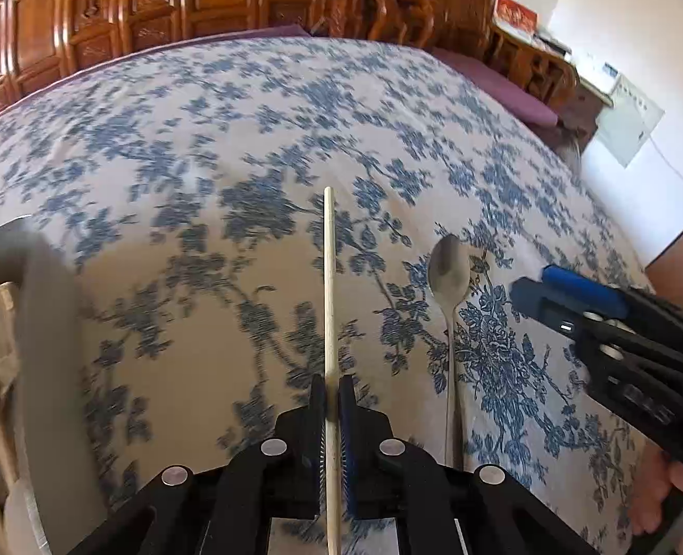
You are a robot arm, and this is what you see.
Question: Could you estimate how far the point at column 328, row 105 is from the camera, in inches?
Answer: 11.7 inches.

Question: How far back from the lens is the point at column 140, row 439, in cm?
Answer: 11.0 centimeters.

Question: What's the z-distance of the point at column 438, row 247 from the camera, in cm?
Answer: 19.5 centimeters.

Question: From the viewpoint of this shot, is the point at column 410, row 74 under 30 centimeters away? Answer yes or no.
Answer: No.

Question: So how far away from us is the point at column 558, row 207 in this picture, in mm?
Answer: 282 millimeters.

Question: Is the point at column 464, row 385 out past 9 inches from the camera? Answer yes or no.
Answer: No.

